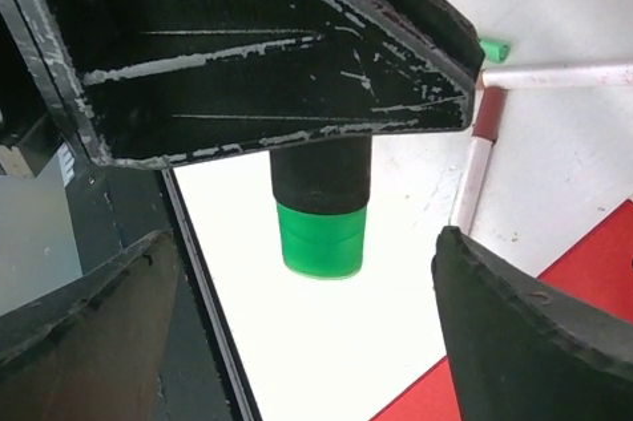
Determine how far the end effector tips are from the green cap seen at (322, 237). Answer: ~0.5 in
